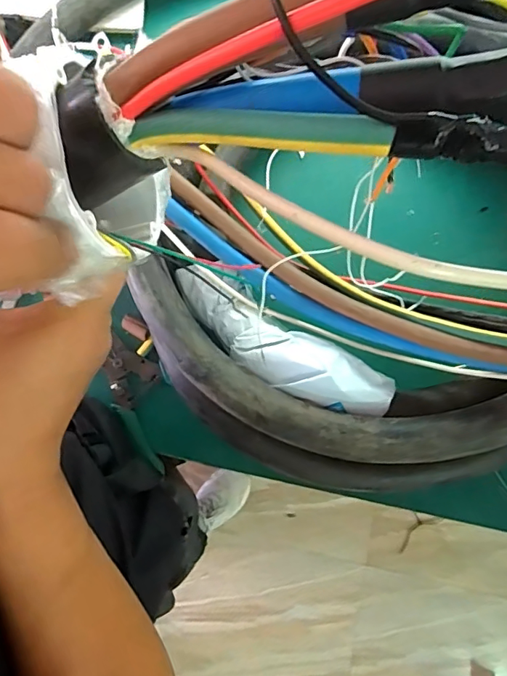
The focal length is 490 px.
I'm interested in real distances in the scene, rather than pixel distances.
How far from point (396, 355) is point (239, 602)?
1.069m

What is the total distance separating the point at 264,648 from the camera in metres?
1.253

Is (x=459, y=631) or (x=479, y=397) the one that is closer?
(x=479, y=397)

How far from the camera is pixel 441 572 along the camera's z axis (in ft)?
4.210

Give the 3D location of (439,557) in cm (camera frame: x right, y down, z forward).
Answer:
(48.9, 57.9, 128.4)

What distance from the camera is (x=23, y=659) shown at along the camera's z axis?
0.225 meters

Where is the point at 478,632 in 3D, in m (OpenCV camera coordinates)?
(0.580, 0.758, 1.257)

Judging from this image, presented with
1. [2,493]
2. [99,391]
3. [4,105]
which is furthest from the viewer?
[99,391]

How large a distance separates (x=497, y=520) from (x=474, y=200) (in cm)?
35.1

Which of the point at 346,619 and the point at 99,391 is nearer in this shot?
the point at 99,391

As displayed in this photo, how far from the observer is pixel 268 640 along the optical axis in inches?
49.44

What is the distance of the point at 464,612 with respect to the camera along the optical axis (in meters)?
1.264

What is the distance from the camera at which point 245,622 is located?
126.3 centimetres

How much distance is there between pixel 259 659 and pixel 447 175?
1.235 meters

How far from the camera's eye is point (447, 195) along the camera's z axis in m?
0.564

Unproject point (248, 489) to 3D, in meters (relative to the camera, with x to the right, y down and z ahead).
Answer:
(-0.013, 0.401, 1.292)

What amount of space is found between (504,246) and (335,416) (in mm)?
307

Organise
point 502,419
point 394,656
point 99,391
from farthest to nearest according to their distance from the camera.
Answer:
point 394,656 → point 99,391 → point 502,419

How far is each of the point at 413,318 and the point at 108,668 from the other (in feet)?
1.087

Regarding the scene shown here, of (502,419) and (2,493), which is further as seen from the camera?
(502,419)

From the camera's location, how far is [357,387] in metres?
0.430

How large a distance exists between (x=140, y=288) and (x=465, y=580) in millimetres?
1270

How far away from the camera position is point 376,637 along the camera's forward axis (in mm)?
1254
